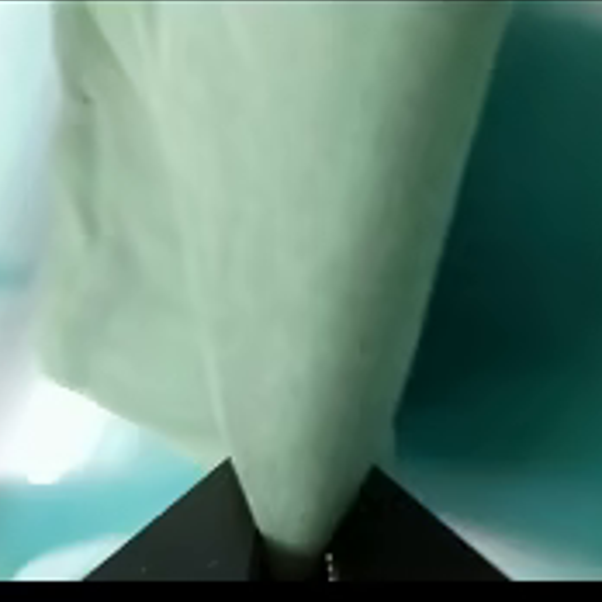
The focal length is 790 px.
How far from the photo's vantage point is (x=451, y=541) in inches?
4.48

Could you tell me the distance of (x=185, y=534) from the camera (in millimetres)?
115

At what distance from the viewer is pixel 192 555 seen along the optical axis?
0.11 m

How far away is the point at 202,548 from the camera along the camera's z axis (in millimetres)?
110

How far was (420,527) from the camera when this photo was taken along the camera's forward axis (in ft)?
0.39

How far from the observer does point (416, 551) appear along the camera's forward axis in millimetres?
110

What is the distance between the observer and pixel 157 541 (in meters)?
0.11
